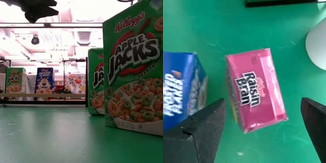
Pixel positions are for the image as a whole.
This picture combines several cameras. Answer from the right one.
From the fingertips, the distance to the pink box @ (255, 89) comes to 0.024 metres.
